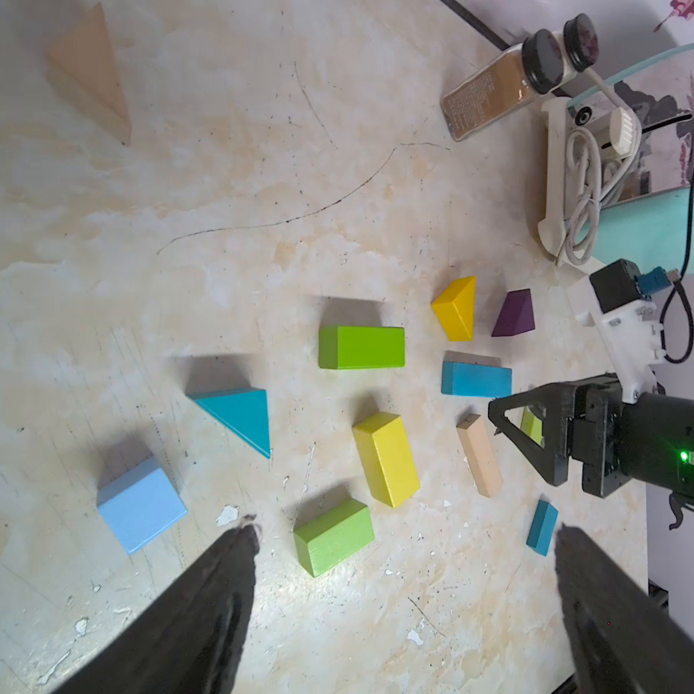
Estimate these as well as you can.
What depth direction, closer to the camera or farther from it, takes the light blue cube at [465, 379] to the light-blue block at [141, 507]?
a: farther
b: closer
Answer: b
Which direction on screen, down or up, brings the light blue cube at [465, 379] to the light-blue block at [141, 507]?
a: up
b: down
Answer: b
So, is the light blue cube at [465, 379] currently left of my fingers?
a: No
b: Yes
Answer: a
